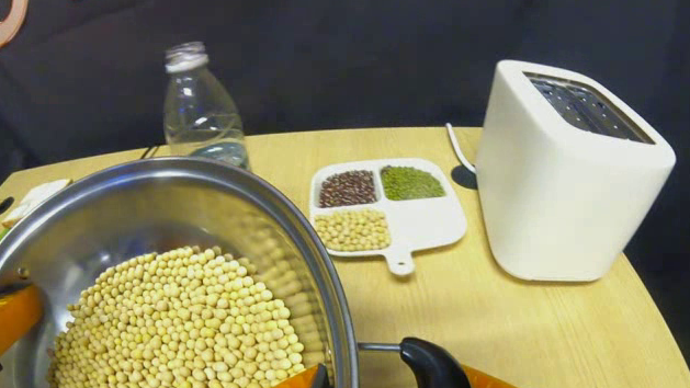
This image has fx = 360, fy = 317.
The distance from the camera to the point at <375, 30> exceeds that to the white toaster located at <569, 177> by 28.3 cm.
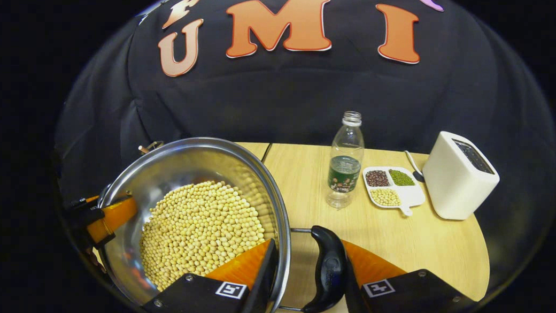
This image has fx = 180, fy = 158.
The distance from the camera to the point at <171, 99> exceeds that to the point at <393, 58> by 25.7 cm.
